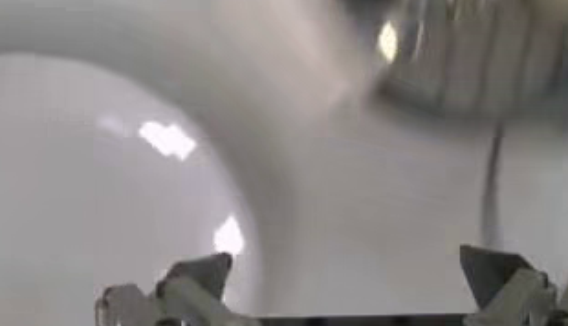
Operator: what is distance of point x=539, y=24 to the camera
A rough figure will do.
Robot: Roughly 343 mm from the viewpoint.
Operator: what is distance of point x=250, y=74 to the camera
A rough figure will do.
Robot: Roughly 463 mm from the viewpoint.
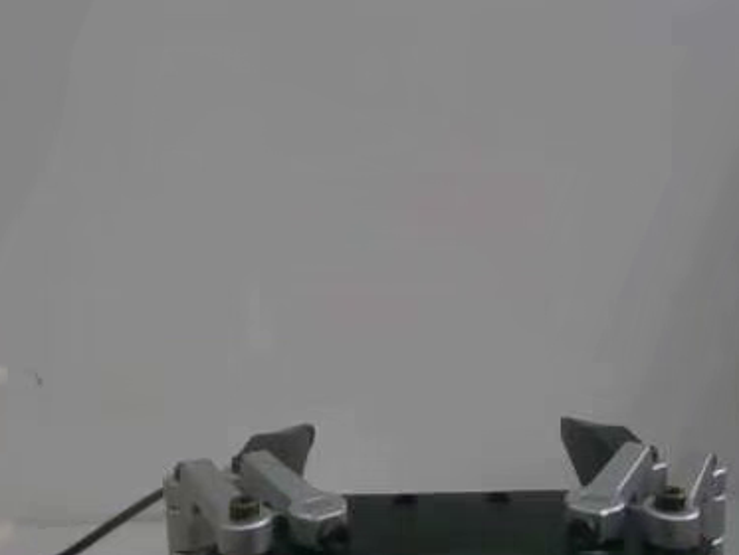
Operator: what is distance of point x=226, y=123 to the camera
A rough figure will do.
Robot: Roughly 560 mm from the viewpoint.
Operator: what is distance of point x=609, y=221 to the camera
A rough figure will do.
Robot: Roughly 555 mm from the viewpoint.
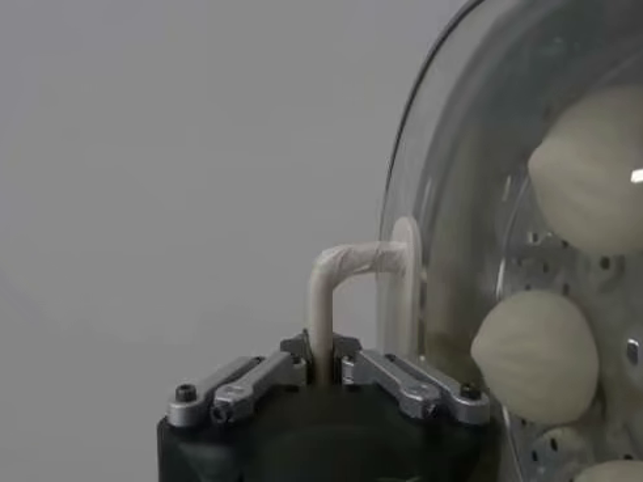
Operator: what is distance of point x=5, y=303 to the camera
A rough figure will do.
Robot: Roughly 438 mm from the viewpoint.
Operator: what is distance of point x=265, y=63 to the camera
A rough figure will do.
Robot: Roughly 497 mm from the viewpoint.
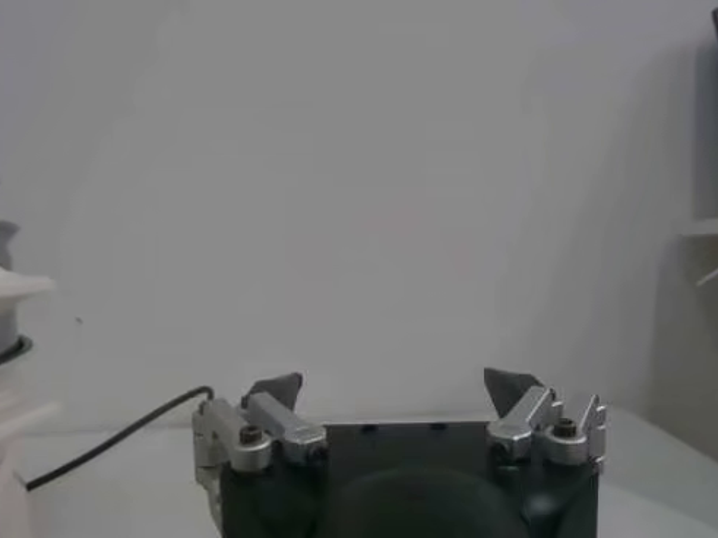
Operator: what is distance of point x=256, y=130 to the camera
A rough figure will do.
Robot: Roughly 544 mm from the viewpoint.
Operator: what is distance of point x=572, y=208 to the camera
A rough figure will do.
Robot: Roughly 563 mm from the viewpoint.
